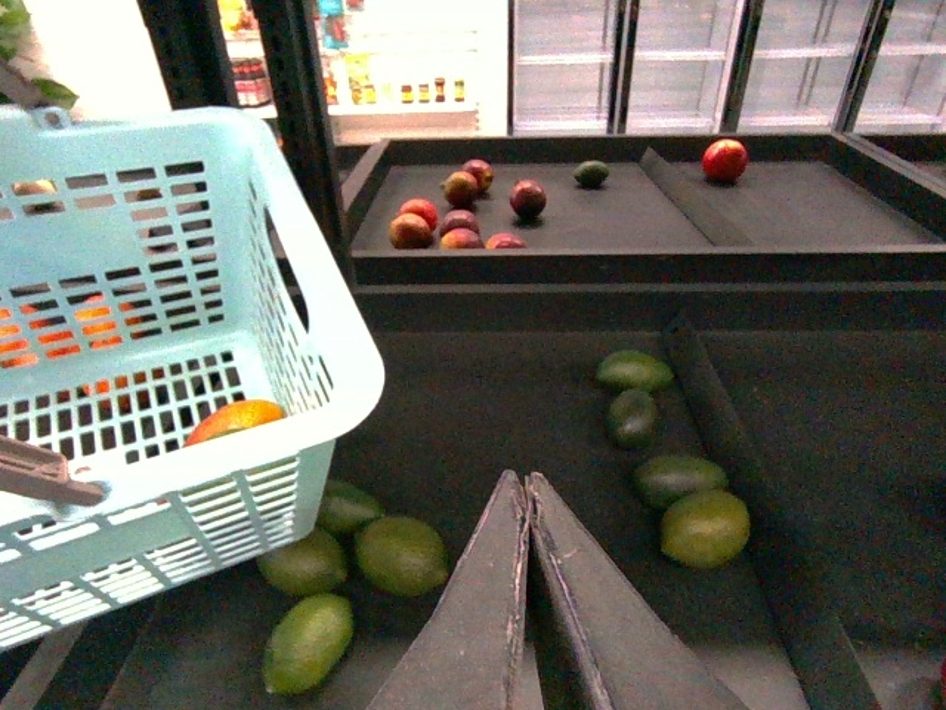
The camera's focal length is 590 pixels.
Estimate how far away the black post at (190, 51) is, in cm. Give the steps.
Real span ≈ 8.6 cm
Edge pixels: (158, 59), (223, 45)
Span in pixels = √((223 - 158)² + (59 - 45)²) = 66 px
Distance = focal length · real span / span in pixels = 590 · 8.6 / 66 = 76.9 cm
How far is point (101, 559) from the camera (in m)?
0.289
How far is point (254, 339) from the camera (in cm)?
50.4
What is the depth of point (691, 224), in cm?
120.0
